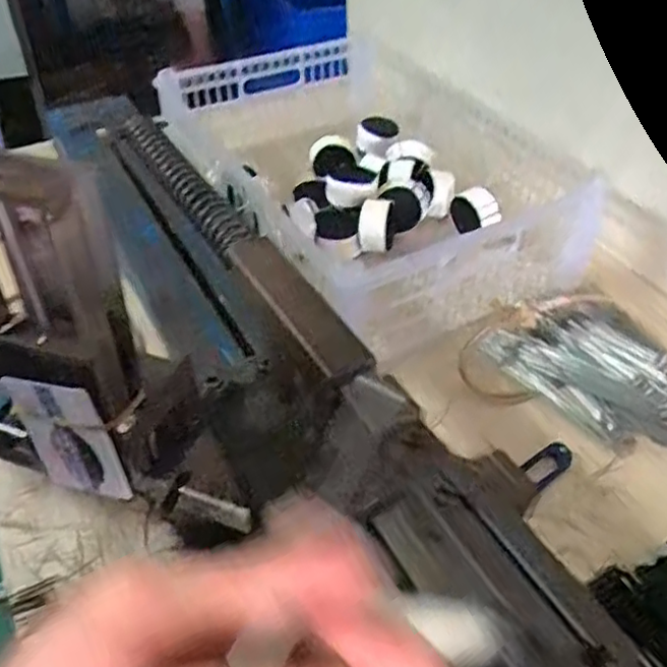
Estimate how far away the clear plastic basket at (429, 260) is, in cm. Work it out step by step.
Endpoints: (156, 80), (586, 268)
Actual span ≈ 47.0 cm
Span in the image = √((586 − 156)² + (268 − 80)²) = 469 px
Focal length ≈ 680 px
Distance from the camera = focal length × actual span ÷ span in the image = 680 × 47.0 ÷ 469 = 68.1 cm
